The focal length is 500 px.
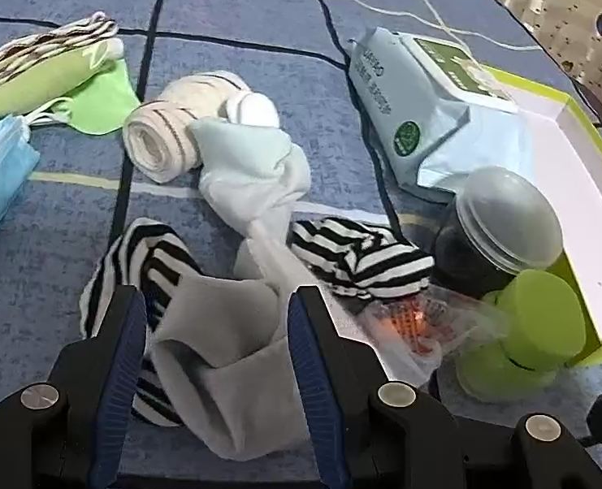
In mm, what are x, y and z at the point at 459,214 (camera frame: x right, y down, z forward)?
(86, -14, 260)

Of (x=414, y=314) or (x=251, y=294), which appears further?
(x=414, y=314)

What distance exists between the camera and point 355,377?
91 mm

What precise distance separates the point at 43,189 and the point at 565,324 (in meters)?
0.280

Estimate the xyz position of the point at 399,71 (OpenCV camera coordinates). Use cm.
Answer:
(7.2, -11.9, 33.4)

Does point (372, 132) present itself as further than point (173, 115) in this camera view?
Yes

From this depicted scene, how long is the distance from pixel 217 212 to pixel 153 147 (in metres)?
0.053

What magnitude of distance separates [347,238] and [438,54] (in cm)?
17.4

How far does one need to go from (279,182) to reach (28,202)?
132 millimetres

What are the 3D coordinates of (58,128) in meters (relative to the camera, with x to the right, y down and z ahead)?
(-0.145, -0.068, 0.269)

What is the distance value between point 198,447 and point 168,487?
22 millimetres

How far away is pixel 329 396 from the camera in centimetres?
8.7

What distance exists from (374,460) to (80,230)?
207mm

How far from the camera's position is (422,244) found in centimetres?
30.3

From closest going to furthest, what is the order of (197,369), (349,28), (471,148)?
1. (197,369)
2. (471,148)
3. (349,28)

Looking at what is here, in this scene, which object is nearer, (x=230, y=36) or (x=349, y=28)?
(x=230, y=36)

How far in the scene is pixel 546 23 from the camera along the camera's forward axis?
846 millimetres

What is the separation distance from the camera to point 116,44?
27.0 cm

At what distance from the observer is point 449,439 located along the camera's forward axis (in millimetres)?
75

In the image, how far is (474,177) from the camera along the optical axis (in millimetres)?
267

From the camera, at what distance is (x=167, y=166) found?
0.837 ft

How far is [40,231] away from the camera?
22.7cm

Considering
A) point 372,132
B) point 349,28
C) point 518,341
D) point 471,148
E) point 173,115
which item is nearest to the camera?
point 518,341
